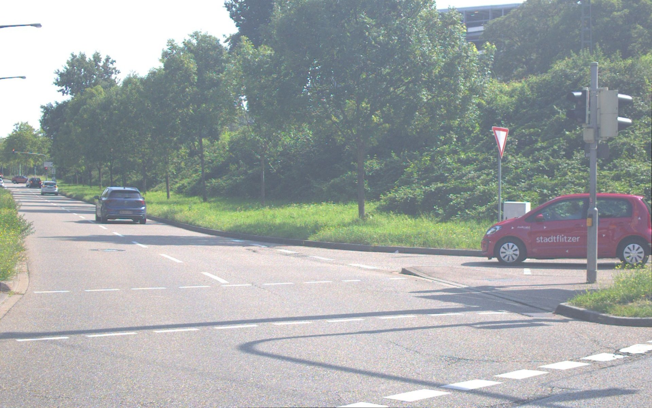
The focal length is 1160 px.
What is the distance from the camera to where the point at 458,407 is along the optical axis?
8.08 metres

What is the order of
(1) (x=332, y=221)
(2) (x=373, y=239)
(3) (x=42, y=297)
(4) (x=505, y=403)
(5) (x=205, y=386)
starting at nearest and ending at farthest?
1. (4) (x=505, y=403)
2. (5) (x=205, y=386)
3. (3) (x=42, y=297)
4. (2) (x=373, y=239)
5. (1) (x=332, y=221)

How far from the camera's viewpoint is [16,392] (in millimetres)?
8574

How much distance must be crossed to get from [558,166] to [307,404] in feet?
90.4

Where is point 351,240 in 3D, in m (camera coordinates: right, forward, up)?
(0.73, 30.37, -1.06)

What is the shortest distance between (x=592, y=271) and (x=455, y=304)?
712cm

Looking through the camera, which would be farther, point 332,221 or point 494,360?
point 332,221

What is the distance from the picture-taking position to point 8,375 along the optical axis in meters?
9.35

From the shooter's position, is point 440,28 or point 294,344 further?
point 440,28

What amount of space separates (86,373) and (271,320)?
4.14 meters

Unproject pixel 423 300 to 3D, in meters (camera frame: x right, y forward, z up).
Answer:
(1.37, 16.05, -1.37)

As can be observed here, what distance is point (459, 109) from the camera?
118ft

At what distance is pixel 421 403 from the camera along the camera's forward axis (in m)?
8.32

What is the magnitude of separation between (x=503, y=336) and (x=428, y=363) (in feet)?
6.98

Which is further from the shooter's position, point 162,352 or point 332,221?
point 332,221

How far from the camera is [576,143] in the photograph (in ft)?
117

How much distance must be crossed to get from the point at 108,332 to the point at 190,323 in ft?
3.16

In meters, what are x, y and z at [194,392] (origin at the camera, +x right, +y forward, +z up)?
(-0.97, 8.77, -1.44)

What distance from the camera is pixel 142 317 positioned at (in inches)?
535

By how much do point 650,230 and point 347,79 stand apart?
1290 centimetres

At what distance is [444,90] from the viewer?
115 ft

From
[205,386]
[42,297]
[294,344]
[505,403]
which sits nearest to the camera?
[505,403]

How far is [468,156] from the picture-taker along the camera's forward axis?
1550 inches
